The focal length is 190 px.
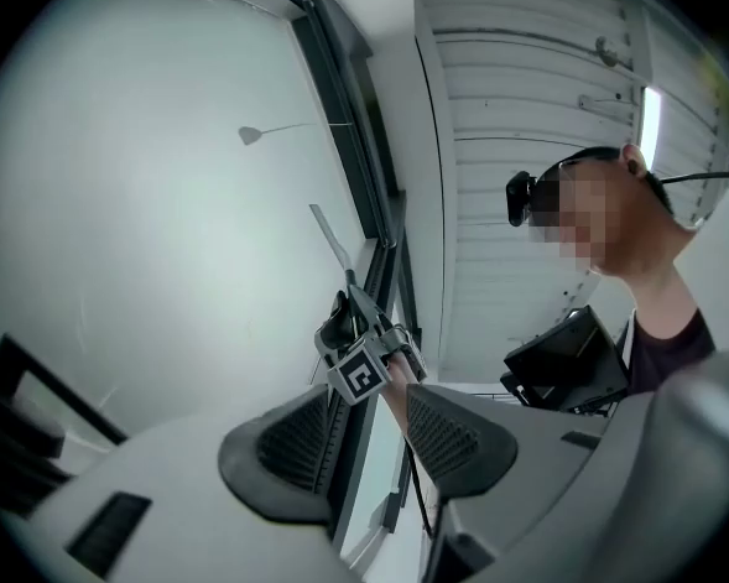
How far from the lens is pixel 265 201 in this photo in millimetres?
264

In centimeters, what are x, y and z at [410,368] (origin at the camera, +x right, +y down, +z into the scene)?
(6.3, 10.6, 24.3)

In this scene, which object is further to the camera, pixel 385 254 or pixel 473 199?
pixel 473 199

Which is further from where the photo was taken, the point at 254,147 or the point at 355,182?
the point at 355,182

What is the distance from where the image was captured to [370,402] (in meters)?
0.35

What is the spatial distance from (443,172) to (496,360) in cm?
338.3

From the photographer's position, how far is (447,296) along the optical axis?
76.09 inches

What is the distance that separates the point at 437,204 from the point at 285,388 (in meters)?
1.42

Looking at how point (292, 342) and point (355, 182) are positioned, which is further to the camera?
point (355, 182)

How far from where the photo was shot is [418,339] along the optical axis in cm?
222.3

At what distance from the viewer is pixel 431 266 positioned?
1648 mm

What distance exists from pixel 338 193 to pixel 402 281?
1292mm

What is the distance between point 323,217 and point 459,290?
6.571 ft

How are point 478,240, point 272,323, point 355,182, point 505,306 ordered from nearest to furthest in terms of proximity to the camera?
1. point 272,323
2. point 355,182
3. point 478,240
4. point 505,306

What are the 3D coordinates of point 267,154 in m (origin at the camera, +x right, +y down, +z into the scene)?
(-0.165, -0.235, 0.258)

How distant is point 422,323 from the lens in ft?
7.38

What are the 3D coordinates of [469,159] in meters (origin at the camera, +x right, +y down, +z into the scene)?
(0.787, -1.003, 1.127)

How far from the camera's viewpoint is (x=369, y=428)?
1.080ft

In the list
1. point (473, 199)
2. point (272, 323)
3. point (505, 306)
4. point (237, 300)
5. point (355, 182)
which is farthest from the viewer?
point (505, 306)

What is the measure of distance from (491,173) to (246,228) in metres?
1.69

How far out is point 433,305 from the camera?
2.00 metres

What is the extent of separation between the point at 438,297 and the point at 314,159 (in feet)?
5.96

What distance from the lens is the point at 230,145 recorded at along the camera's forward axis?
7.49 inches
